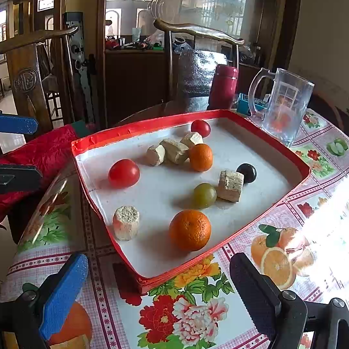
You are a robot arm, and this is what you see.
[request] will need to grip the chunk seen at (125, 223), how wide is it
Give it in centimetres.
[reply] Approx. 2.3cm
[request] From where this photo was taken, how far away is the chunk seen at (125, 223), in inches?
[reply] Approx. 6.4in
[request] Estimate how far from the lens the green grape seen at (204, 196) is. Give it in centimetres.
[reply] Approx. 20.0cm
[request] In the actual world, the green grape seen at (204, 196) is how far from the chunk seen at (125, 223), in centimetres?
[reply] Approx. 8.7cm
